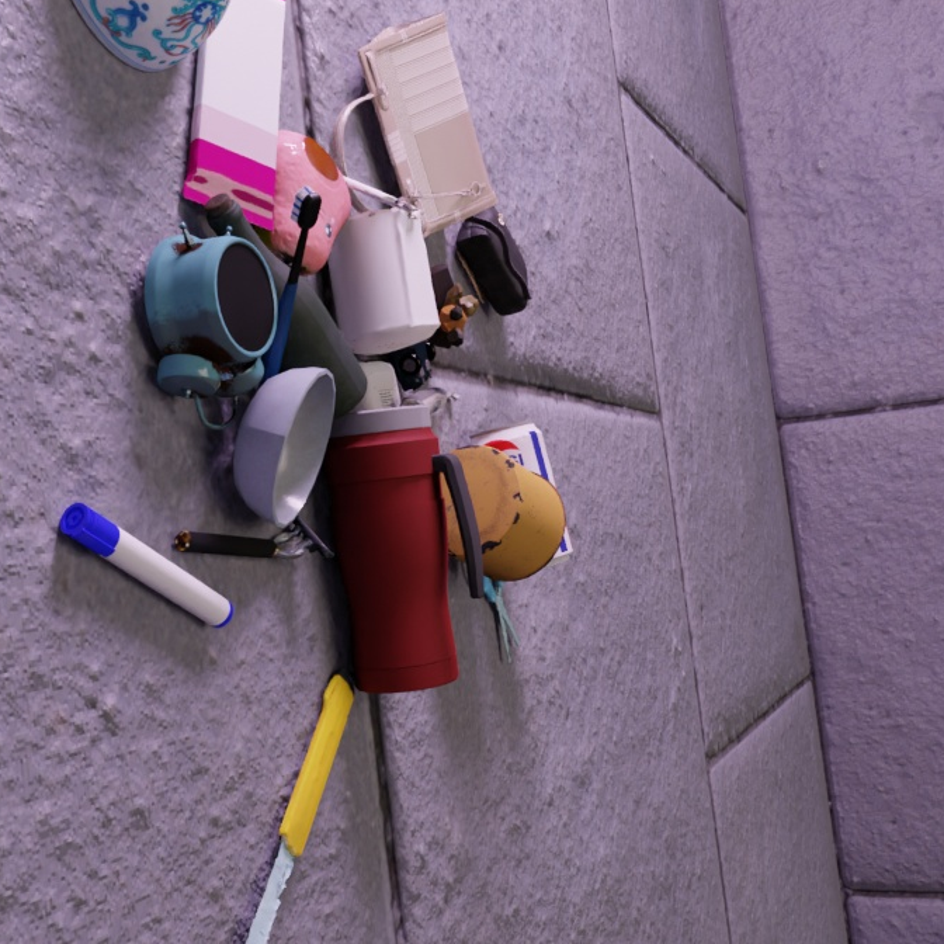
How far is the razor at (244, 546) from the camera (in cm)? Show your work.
Edge pixels: (172, 547), (331, 549)
Physical size across the line of sight ≈ 10.2 cm
Apparent size = √((331 − 172)² + (549 − 547)²) = 159 px
Focal length ≈ 1290 px
Distance = focal length × physical size ÷ apparent size = 1290 × 10.2 ÷ 159 = 82.8 cm
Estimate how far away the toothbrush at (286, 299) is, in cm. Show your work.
Edge pixels: (311, 190), (264, 381)
Physical size across the line of sight ≈ 12.5 cm
Apparent size = √((311 − 264)² + (381 − 190)²) = 197 px
Distance = focal length × physical size ÷ apparent size = 1290 × 12.5 ÷ 197 = 81.9 cm
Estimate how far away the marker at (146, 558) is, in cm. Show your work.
Edge pixels: (62, 513), (231, 619)
Physical size across the line of sight ≈ 11.3 cm
Apparent size = √((231 − 62)² + (619 − 513)²) = 199 px
Distance = focal length × physical size ÷ apparent size = 1290 × 11.3 ÷ 199 = 73.3 cm
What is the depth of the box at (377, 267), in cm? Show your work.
Edge pixels: (348, 178), (380, 355)
Physical size across the line of sight ≈ 13.8 cm
Apparent size = √((380 − 348)² + (355 − 178)²) = 180 px
Distance = focal length × physical size ÷ apparent size = 1290 × 13.8 ÷ 180 = 98.9 cm
